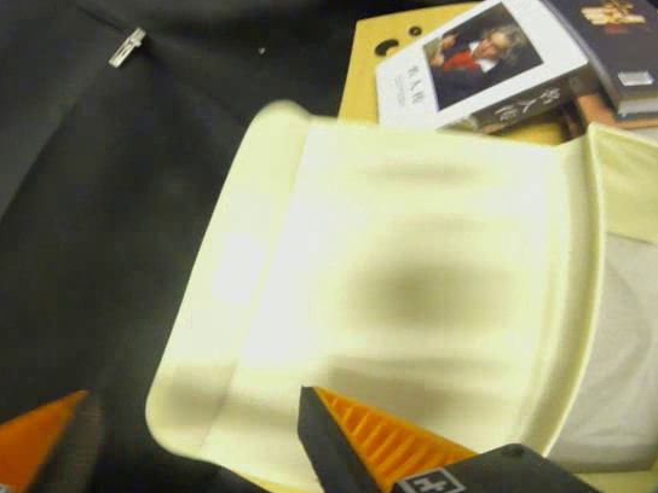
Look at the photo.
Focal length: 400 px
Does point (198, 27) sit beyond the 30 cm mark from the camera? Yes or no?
yes
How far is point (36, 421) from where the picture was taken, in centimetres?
9.2 cm
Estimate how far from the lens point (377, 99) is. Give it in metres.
0.566 m
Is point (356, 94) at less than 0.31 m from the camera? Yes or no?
no
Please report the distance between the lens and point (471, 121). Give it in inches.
15.6 in
